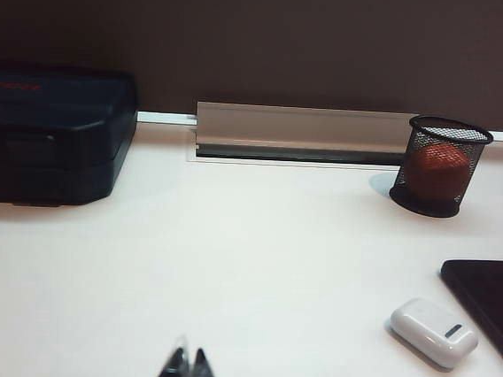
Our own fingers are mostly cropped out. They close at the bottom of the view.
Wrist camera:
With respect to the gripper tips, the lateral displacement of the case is 15.6 centimetres to the right.
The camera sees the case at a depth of 28.9 centimetres.
